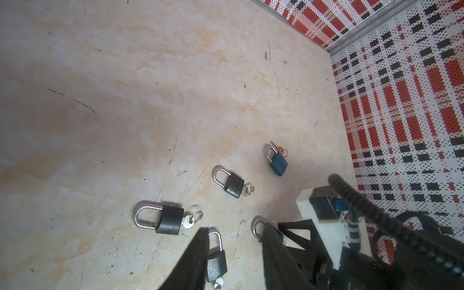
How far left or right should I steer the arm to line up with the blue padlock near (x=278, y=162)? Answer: 9.5 cm to the right
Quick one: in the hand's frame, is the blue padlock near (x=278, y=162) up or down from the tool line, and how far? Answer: 10.2 cm down
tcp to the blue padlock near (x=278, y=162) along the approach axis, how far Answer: 23.2 cm
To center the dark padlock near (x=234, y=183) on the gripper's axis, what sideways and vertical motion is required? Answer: 0.1 cm to the right, then 9.5 cm down
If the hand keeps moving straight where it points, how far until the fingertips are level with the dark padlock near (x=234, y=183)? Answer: 16.0 cm
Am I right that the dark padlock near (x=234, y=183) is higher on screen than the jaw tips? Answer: yes
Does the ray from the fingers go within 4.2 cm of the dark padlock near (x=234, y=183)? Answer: no
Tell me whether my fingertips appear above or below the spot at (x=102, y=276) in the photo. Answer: above
